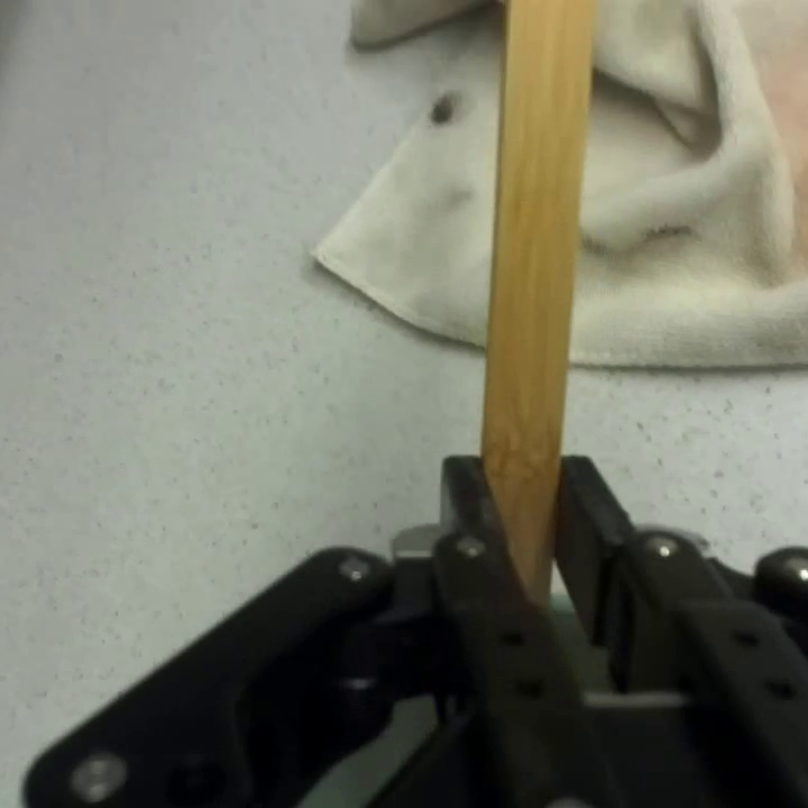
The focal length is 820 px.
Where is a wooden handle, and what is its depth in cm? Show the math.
Location: (541, 102)
Edges: (490, 296), (571, 301)
Size in the image = √((571 − 490)² + (301 − 296)²) = 81 px
Real size ≈ 1.5 cm
Distance = focal length × real size ÷ size in the image = 820 × 1.5 ÷ 81 = 15.2 cm
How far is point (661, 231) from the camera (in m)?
0.276
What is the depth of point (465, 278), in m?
0.308
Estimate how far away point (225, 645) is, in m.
0.104
